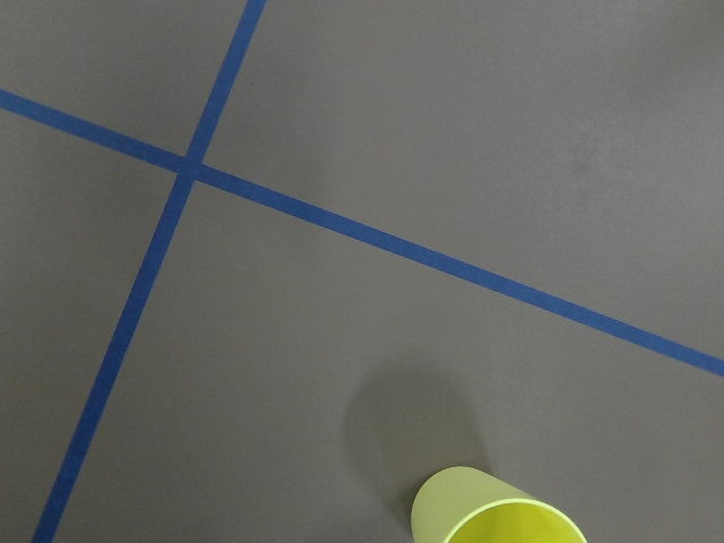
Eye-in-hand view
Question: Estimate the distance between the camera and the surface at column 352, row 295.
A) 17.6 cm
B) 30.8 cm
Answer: B)

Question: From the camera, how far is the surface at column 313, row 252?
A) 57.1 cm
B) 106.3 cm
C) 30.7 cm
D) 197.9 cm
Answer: C)

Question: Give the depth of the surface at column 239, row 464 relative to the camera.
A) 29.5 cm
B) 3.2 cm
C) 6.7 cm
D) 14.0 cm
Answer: A)

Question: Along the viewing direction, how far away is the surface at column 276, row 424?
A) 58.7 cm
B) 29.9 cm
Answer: B)

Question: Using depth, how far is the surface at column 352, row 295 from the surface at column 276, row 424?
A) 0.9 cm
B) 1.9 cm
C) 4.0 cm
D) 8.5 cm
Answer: D)

